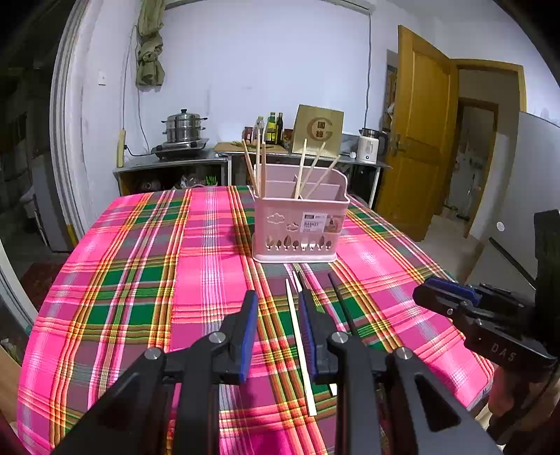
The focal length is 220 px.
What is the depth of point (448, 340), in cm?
21.0
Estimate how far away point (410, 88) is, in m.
1.053
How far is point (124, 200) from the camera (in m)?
0.523
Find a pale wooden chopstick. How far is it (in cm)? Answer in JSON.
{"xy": [310, 400], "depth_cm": 16.2}
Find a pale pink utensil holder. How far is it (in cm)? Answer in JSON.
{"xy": [280, 239], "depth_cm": 33.0}
